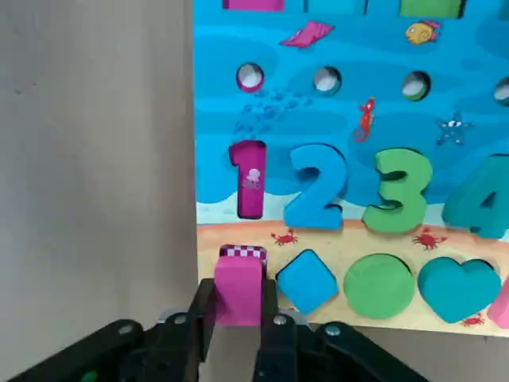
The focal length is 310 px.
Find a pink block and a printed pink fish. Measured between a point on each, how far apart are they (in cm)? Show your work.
Pink block: pixel (237, 274), depth ~ 14.3 cm
Printed pink fish: pixel (315, 31), depth ~ 11.9 cm
Offset in the image plane ~ 10.6 cm
Depth offset = 14.3 - 11.9 = 2.4 cm
Total distance = sqrt(offset in the image plane**2 + depth offset**2) = sqrt(10.6**2 + 2.4**2) = 10.9 cm
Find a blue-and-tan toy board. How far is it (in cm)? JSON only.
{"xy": [352, 117], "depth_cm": 12.9}
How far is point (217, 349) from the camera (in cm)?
18.1
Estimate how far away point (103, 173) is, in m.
0.151
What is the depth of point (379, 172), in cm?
13.6
